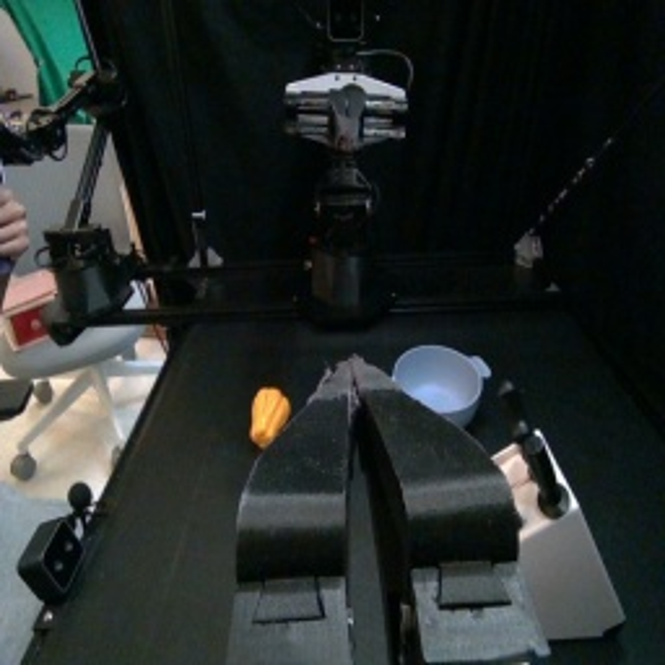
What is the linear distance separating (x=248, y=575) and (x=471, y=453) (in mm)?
47

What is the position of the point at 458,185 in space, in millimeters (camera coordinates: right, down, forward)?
(265, -233, 872)

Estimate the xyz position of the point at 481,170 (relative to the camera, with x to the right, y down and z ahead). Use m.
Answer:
(0.312, -0.255, 0.861)

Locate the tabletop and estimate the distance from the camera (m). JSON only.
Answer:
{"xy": [222, 494], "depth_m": 0.492}

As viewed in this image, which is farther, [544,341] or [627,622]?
[544,341]

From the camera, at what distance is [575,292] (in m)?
0.777

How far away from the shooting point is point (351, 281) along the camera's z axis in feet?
2.429

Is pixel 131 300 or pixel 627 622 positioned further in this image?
pixel 131 300

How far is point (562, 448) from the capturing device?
54.0cm

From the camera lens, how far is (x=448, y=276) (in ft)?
2.850

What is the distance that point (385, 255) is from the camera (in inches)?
36.57

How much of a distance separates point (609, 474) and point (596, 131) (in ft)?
1.491

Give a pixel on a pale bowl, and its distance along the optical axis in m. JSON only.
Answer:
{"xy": [437, 383], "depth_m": 0.613}

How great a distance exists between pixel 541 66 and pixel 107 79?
32.54 inches

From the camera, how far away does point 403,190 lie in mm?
889

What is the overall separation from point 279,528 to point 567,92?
3.018ft

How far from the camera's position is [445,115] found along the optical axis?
0.832 metres

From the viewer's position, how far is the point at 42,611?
1.298 feet

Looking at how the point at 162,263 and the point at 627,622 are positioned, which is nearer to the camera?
the point at 627,622
